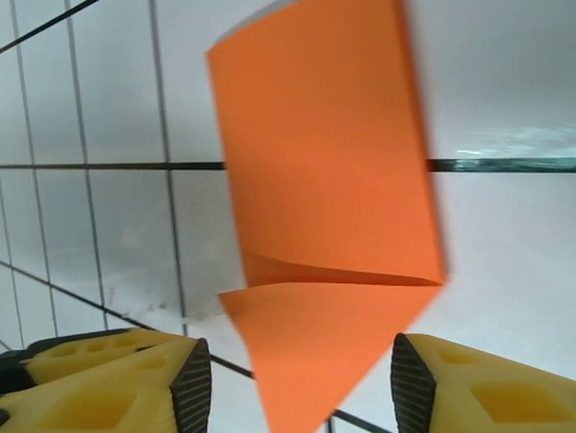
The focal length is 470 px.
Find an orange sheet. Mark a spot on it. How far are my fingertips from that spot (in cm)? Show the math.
Where the fingertips would meet: pixel (301, 360), depth ≈ 9.3 cm
Orange sheet: pixel (317, 87), depth ≈ 17.3 cm
Forward = object depth - fingertip depth = 17.3 - 9.3 = 8.0 cm
Right of the fingertips ≈ 0.7 cm
Down from the fingertips ≈ -7.1 cm
Straight-line distance = √(forward² + right² + down²) = √(8.0² + 0.7² + (-7.1)²) = 10.7 cm
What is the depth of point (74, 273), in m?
0.357
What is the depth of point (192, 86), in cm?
22.4
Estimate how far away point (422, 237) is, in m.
0.151
